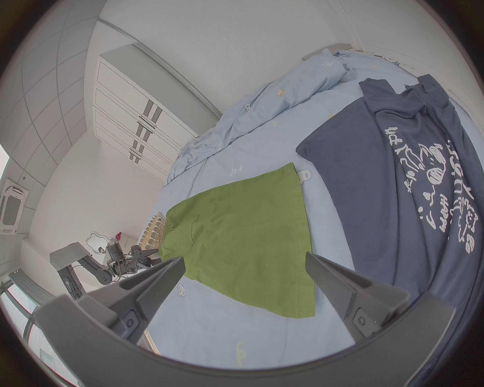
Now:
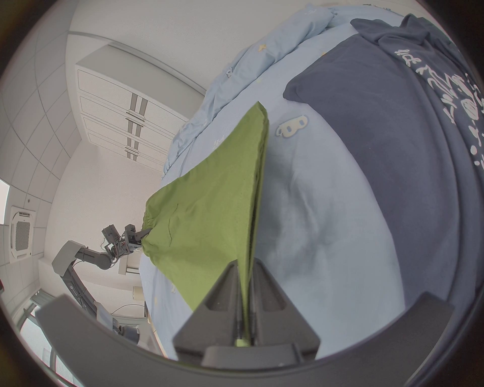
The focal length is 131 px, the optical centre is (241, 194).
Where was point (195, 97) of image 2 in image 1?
[206, 115]
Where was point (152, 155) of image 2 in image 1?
[155, 162]
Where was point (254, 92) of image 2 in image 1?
[270, 134]
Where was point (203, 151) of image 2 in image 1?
[218, 174]
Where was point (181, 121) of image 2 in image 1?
[190, 135]
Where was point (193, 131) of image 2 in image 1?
[206, 152]
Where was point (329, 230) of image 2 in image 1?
[317, 249]
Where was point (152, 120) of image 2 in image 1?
[163, 129]
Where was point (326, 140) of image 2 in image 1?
[321, 194]
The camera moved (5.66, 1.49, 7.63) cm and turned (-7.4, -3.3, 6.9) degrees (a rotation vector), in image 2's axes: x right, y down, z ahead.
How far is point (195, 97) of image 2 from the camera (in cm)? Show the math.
Match in image 1: (206, 115)
Lens distortion: too large to triangulate
Depth: about 124.4 cm
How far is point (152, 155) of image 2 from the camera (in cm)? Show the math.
Match in image 1: (155, 162)
Lens distortion: too large to triangulate
Depth: about 177.9 cm
